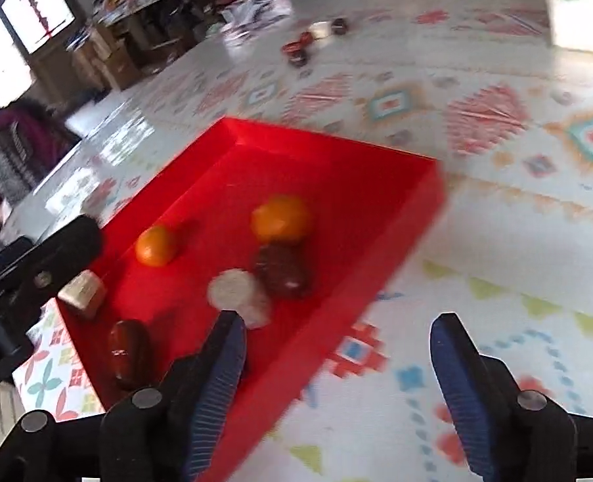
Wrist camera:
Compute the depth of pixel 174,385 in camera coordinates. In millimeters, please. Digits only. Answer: 86
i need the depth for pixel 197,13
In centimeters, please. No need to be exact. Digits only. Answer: 313
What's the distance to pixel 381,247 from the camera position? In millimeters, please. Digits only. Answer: 203
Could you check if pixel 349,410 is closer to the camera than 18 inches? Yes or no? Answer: Yes.
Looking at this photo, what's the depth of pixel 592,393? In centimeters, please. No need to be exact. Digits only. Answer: 13
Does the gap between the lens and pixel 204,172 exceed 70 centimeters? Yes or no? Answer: No.
